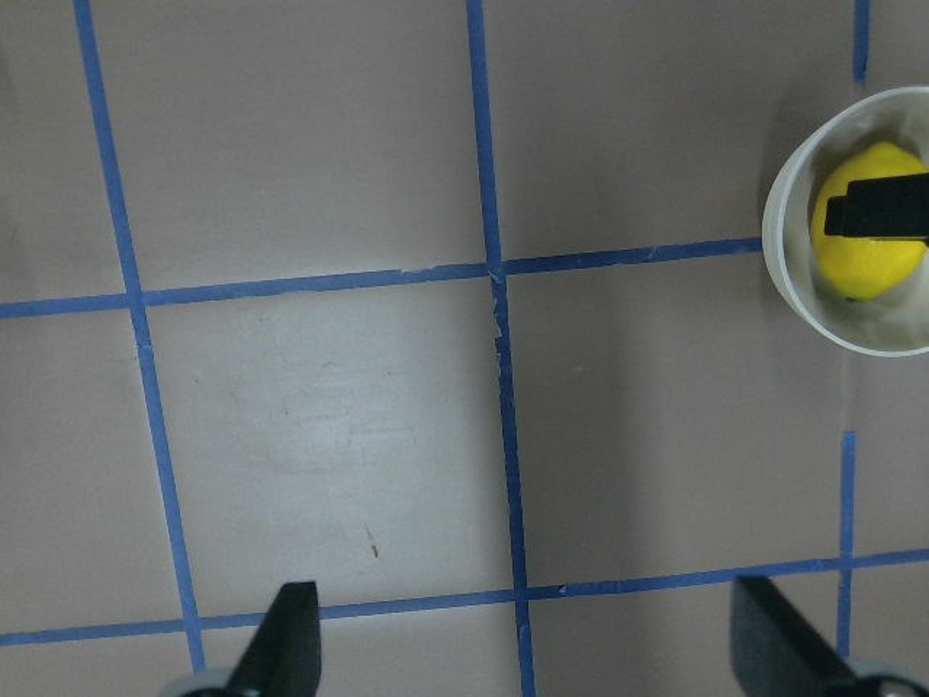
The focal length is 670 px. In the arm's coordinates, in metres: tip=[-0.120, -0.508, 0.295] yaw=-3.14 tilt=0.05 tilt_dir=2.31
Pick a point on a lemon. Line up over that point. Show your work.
Lemon: at (862, 269)
Spot straight below the gripper: (475, 369)
Offset right in the picture ≈ 0.232 m
Offset up in the picture ≈ 0.065 m
Picture right, in the arm's axes = (cos(yaw), sin(yaw)) = (cos(-3.14), sin(-3.14)) = (-1.000, -0.002)
Picture up, in the arm's axes = (-sin(yaw), cos(yaw)) = (0.002, -1.000)
Move = offset right × picture right + offset up × picture up = 0.232 × (-1.000, -0.002) + 0.065 × (0.002, -1.000) = (-0.232, -0.065) m
Target = tip + move = (-0.120, -0.508) + (-0.232, -0.065) = (-0.352, -0.573) m
Length of the move = √((-0.232)² + (-0.065)²) = 0.241 m
Already lined up (within 0.02 m)? 0.241 ≥ 0.02, so no
